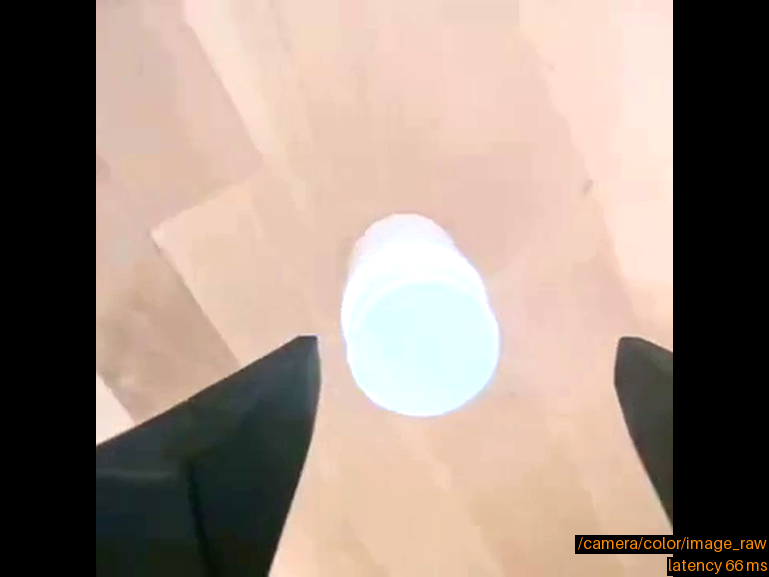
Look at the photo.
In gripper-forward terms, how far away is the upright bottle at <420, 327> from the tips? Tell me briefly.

Estimated 1.3 cm.

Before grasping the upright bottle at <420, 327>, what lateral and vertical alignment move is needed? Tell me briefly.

1.0 cm to the left and 0.5 cm up.

